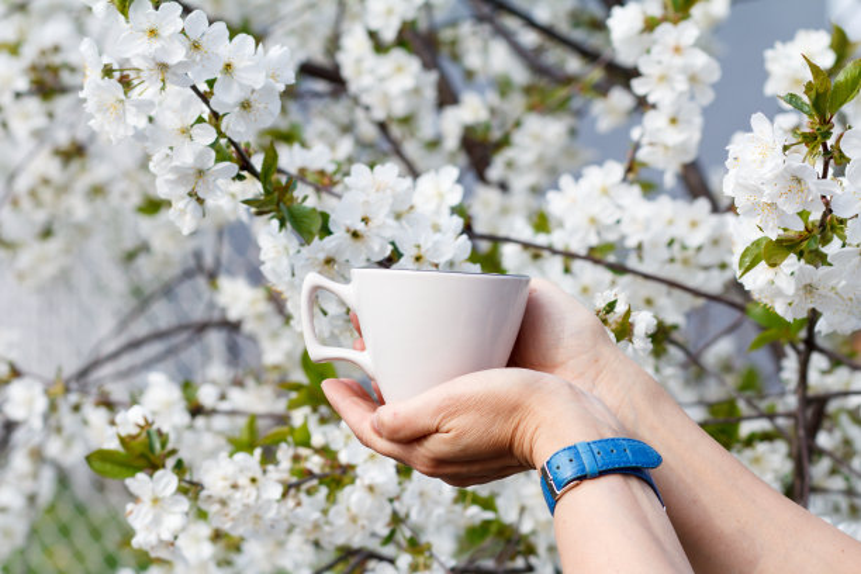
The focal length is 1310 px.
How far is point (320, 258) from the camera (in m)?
0.773
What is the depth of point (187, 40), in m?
0.705
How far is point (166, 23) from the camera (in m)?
0.693
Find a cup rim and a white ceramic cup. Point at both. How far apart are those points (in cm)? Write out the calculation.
Cup rim: pixel (438, 272), depth ≈ 66.1 cm
White ceramic cup: pixel (422, 325), depth ≈ 67.0 cm
Offset across the image ≈ 2.8 cm
Depth offset = 67.0 − 66.1 = 0.9 cm
Distance = √(offset across the image² + depth offset²) = √(2.8² + 0.9²) = 2.9 cm
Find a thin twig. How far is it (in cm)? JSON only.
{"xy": [611, 268], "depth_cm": 95.8}
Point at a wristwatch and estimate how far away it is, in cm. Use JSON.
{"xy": [597, 464], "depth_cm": 61.8}
